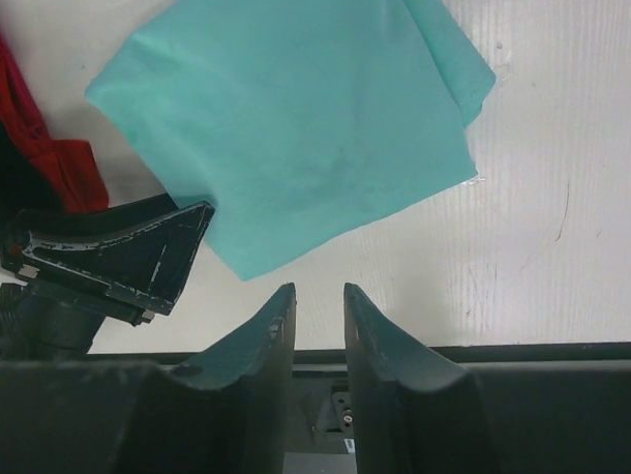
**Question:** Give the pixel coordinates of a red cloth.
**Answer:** (52,156)

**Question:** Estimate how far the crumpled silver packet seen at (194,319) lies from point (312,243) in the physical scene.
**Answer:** Not in view

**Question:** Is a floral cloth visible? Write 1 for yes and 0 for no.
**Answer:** 0

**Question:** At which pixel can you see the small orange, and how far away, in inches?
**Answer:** Small orange not found

